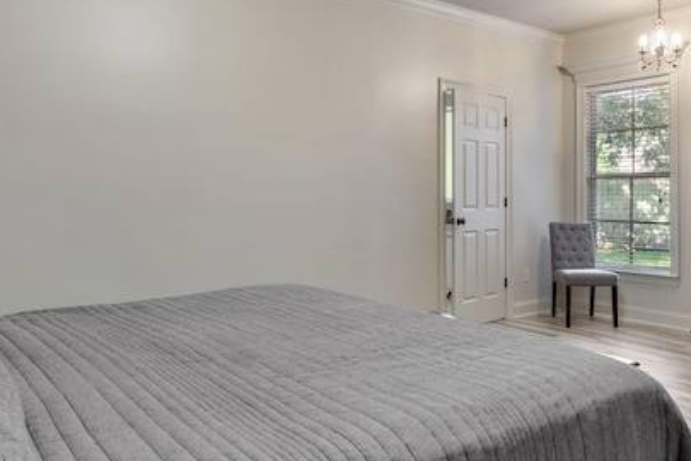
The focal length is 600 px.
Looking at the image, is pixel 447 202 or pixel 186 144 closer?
pixel 186 144

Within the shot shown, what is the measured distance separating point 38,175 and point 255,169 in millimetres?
1247

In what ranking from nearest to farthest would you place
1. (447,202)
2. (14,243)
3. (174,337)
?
(174,337) < (14,243) < (447,202)

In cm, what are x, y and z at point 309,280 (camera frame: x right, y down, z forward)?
(-24, 34, 428)

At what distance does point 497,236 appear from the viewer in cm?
543

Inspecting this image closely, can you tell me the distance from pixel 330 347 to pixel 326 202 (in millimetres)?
2695

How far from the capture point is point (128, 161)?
11.7 ft

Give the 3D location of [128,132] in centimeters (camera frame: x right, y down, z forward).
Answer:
(-124, -57, 357)

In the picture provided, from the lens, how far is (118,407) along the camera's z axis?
126cm

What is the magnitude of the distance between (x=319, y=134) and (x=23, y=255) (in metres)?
1.96

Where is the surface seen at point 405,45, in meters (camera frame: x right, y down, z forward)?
(0.48, -1.48, 4.73)

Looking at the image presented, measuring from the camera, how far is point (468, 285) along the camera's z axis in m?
5.17

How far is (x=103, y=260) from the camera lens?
3.53 m

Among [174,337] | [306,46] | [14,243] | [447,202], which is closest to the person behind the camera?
[174,337]

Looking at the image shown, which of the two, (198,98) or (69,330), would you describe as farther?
(198,98)

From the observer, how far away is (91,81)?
3437 millimetres

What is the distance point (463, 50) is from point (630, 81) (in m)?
1.61

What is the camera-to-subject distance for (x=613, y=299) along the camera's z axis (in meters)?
5.16

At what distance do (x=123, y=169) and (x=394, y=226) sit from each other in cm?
204

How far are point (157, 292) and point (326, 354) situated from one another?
7.62ft

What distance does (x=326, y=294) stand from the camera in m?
2.53

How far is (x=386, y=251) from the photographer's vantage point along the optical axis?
15.3 feet

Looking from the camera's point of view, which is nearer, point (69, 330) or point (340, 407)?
point (340, 407)
